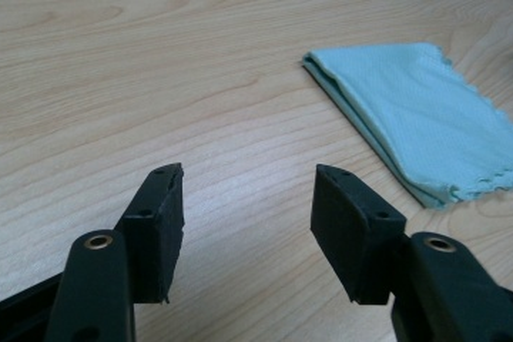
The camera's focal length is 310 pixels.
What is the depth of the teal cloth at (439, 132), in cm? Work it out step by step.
Physical span ≈ 12.2 cm
Opposite edges: (354, 47), (495, 189)
Span in the image = √((495 − 354)² + (189 − 47)²) = 200 px
Depth = focal length × physical span / span in the image = 310 × 12.2 / 200 = 18.9 cm
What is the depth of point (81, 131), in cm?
14.2
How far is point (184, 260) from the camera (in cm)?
11.8
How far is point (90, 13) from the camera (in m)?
0.198
